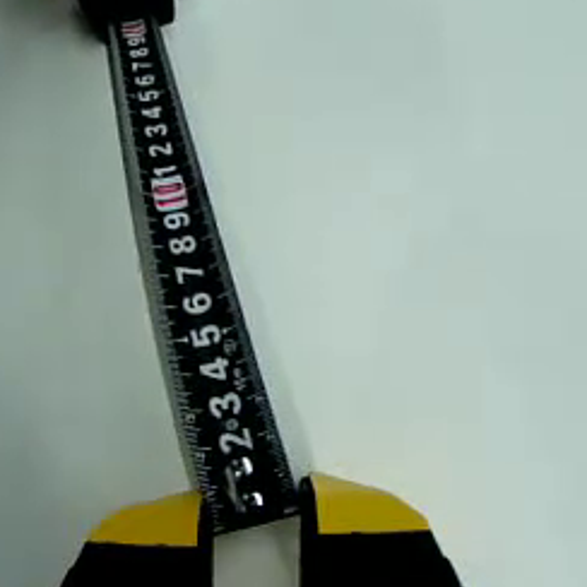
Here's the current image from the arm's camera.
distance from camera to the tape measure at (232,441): 12 centimetres.
